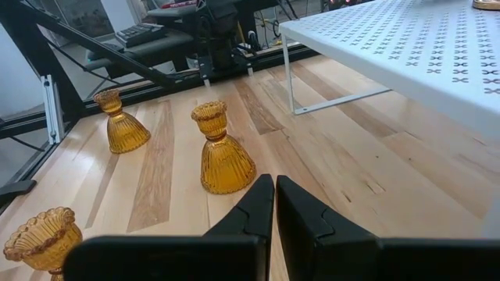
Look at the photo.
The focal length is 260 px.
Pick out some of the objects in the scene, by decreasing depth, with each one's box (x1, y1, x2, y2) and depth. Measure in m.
black keyboard: [116, 23, 166, 48]; 0.904 m
amber glass candle holder: [94, 89, 151, 154]; 0.406 m
amber glass candle holder: [191, 101, 256, 194]; 0.280 m
amber glass candle holder: [3, 207, 82, 281]; 0.153 m

